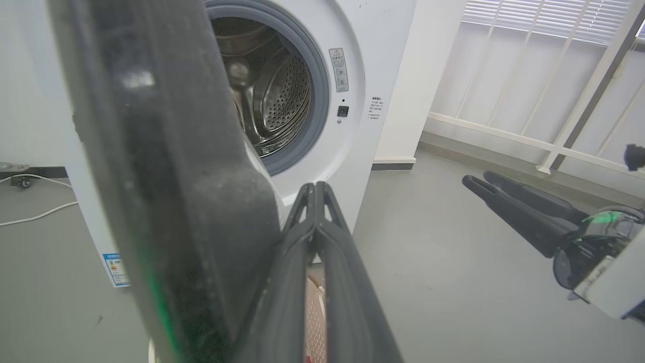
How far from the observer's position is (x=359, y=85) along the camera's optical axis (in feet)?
1.622

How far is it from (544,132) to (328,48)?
171.3 centimetres

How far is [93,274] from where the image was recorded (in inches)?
25.35

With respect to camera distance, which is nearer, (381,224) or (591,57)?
(381,224)

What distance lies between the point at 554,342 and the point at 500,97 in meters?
1.408

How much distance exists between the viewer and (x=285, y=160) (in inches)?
21.54

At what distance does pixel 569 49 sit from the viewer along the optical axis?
48.98 inches

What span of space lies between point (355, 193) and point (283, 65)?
1.562 feet

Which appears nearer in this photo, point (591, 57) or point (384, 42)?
point (384, 42)

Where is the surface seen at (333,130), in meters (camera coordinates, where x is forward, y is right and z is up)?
(0.538, 0.029, 0.095)

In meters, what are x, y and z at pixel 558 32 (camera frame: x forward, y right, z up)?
(1.229, 1.264, 0.748)

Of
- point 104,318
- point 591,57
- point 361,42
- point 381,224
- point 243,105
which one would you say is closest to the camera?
point 361,42

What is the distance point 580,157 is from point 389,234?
1380 millimetres

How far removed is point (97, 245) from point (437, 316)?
0.846 metres

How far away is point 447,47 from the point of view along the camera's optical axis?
1141 mm

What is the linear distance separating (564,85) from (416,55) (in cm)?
95.5

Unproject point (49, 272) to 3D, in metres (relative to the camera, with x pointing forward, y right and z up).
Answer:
(0.628, -0.729, -0.266)

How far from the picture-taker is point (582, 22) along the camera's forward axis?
1156 mm

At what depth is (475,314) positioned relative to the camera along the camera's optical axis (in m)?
0.687

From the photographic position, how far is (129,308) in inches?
22.84

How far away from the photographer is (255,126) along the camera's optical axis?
885mm

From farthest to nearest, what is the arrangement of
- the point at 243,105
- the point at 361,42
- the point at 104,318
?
the point at 243,105 > the point at 104,318 > the point at 361,42

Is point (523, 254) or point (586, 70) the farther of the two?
point (586, 70)
